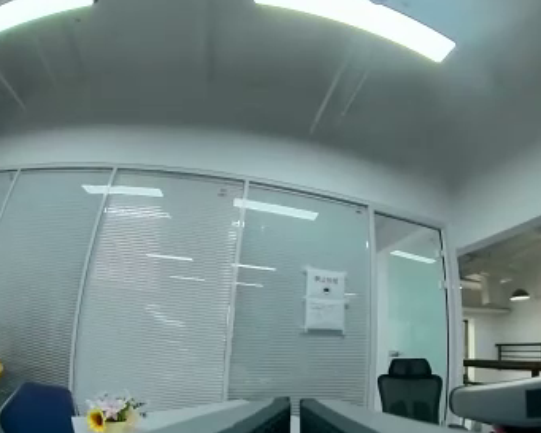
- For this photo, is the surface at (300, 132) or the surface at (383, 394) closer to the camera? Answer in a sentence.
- The surface at (383, 394) is closer.
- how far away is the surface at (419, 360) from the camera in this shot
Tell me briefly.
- 1.54 m, roughly.
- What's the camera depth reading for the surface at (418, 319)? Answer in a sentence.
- The camera is 1.88 m from the surface at (418, 319).
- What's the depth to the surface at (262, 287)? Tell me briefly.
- 1.72 m from the camera.
